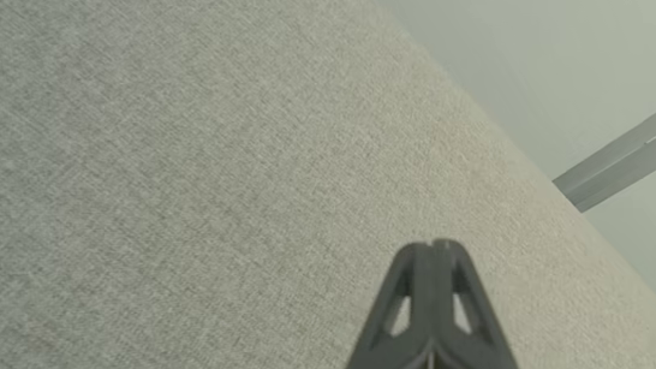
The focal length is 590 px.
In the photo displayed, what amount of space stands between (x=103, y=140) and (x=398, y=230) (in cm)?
13.1

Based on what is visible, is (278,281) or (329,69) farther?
(329,69)

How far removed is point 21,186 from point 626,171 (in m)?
0.769

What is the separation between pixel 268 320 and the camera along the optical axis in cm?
20.4

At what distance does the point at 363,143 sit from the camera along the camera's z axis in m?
0.296

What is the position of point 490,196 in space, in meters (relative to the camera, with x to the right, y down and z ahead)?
(0.102, 0.007, 0.355)

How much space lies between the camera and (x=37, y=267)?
172mm

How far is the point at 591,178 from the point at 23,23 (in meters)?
0.744

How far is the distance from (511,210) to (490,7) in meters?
0.424

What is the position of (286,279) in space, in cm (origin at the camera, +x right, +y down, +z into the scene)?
(-1.4, 3.5, 21.8)

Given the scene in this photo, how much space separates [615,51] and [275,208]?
61.2 cm

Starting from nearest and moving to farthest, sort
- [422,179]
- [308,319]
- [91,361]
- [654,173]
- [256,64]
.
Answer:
[91,361], [308,319], [256,64], [422,179], [654,173]

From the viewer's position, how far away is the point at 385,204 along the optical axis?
27.8cm

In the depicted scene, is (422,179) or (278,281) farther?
(422,179)

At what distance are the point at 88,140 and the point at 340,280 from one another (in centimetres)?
10.2

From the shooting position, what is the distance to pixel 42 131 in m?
0.196

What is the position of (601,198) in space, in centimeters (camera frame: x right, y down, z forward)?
(39.3, 1.9, 79.8)

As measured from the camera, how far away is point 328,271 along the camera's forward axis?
0.763 ft

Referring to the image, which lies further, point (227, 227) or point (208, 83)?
point (208, 83)

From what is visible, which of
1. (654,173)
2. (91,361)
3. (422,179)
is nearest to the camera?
(91,361)

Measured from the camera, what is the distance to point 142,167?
0.687 feet

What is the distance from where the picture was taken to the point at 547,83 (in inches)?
28.87

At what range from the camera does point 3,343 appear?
0.158 meters
